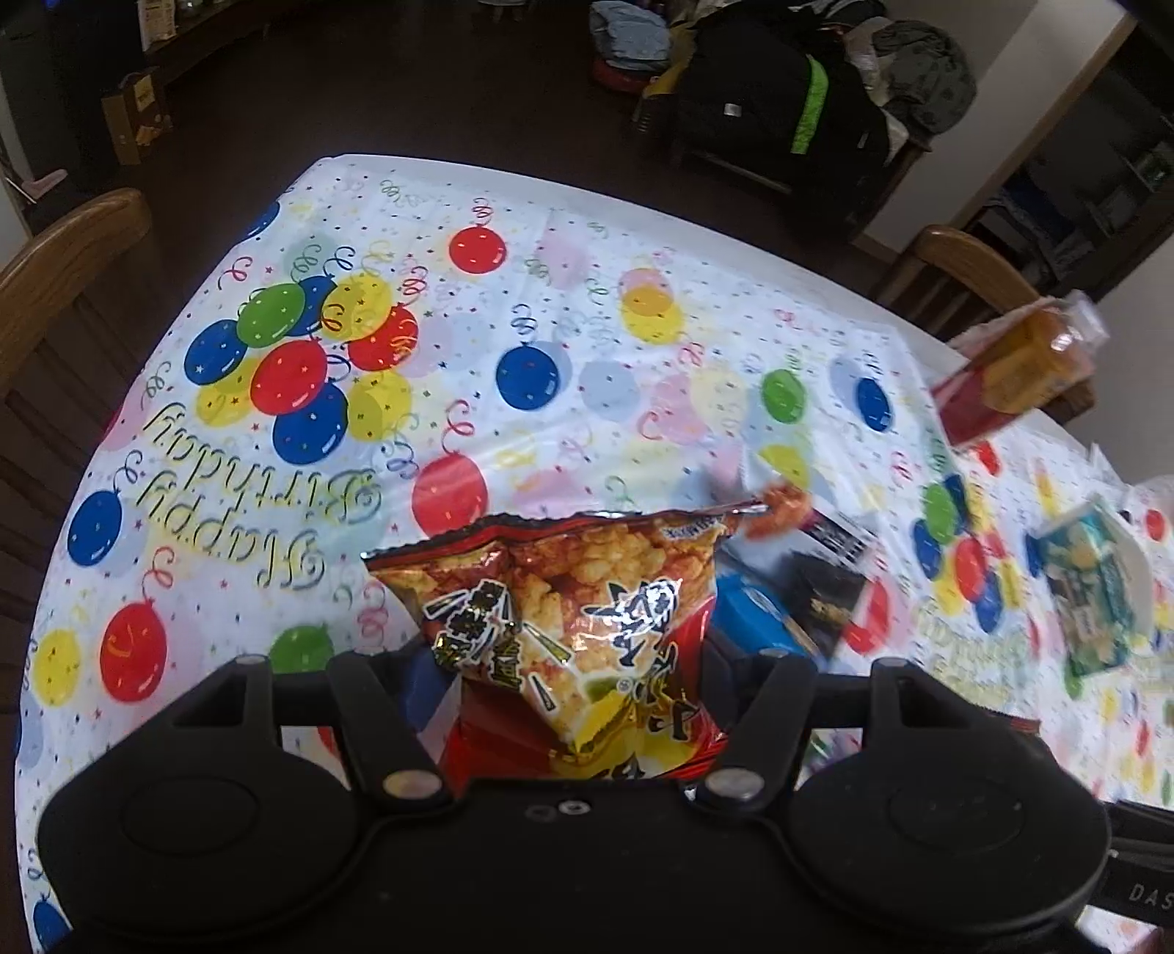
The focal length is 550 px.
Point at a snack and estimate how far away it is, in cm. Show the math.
Location: (580, 617)
Opposite edges: (550, 521), (557, 760)
Span in pixels = sqrt((557 - 550)^2 + (760 - 521)^2) = 239 px
Real span ≈ 5.7 cm
Distance = focal length * real span / span in pixels = 550 * 5.7 / 239 = 13.1 cm
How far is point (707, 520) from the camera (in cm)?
13.8
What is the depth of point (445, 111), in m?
1.51
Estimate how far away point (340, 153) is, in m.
1.33
